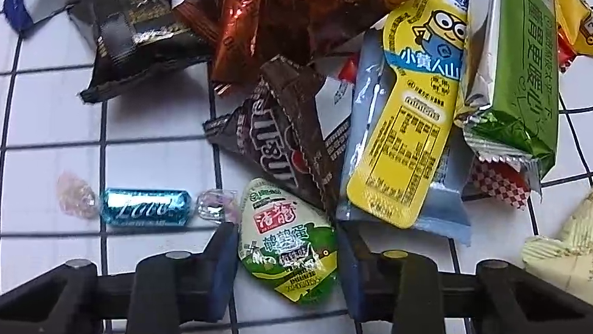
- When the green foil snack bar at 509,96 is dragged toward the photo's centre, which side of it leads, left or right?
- left
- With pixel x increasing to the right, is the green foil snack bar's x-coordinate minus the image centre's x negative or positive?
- positive
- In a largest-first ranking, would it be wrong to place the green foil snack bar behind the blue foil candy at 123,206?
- yes
